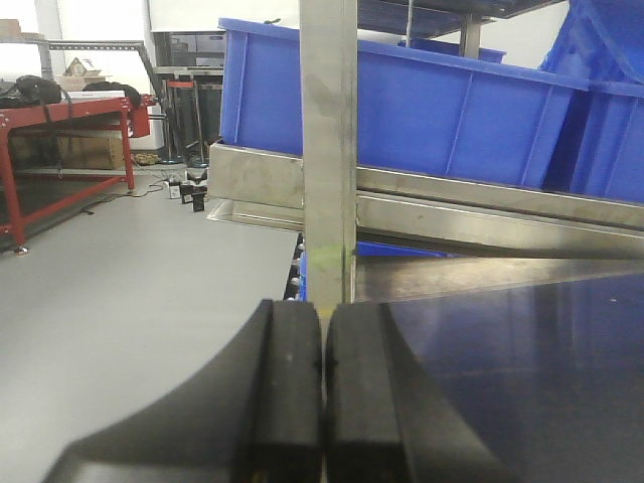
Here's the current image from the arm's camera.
Of the two, point <86, 420> and the steel shelf post seen at <329, 151>, which one is farther back? Answer in a sentence.
Answer:
Point <86, 420> is farther.
How far apart, point to point, are the steel shelf post seen at <329, 151> and point <602, 371> (cm)? Answer in a sentence.
Answer:
It comes to 35.7 centimetres.
Quick one: depth of point <287, 438> (cm)? Tell me briefly.
Answer:
Depth: 7.4 centimetres.
Report the depth value at point <602, 371>. Report lengths in cm. Tell me briefly.
Answer:
36.2 centimetres, roughly.
Say which is nearer to the lens: point <384, 359> or point <253, 157>. Answer in a sentence.
Answer:
It's point <384, 359>.
